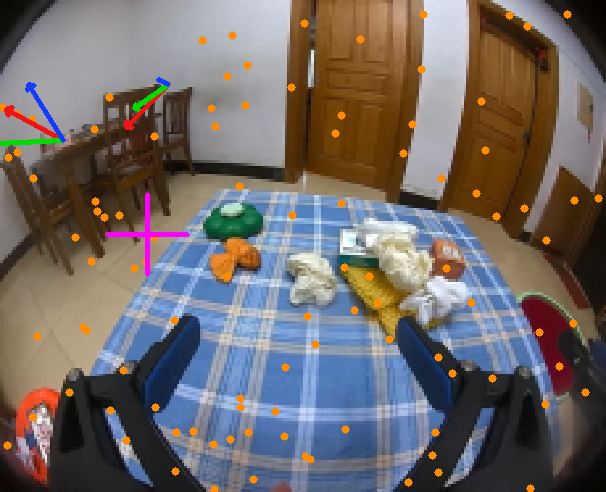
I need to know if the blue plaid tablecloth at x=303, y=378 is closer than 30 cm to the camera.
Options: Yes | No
Yes
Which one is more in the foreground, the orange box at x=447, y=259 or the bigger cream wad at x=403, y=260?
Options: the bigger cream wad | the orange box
the bigger cream wad
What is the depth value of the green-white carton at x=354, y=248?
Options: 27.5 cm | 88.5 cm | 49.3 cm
27.5 cm
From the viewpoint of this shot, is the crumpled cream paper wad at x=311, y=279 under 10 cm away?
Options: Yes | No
No
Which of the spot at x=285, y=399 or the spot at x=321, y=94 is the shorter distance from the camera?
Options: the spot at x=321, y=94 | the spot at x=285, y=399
the spot at x=285, y=399
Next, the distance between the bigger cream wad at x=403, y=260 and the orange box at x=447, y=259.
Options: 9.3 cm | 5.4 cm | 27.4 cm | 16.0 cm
9.3 cm
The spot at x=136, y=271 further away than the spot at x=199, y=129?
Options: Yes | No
No
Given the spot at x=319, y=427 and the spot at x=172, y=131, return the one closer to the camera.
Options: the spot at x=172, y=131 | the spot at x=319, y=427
the spot at x=319, y=427
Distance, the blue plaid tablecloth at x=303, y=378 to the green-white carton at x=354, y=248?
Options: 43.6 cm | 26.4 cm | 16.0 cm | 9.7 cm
16.0 cm
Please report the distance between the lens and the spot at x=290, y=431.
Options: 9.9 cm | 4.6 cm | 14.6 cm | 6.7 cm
14.6 cm
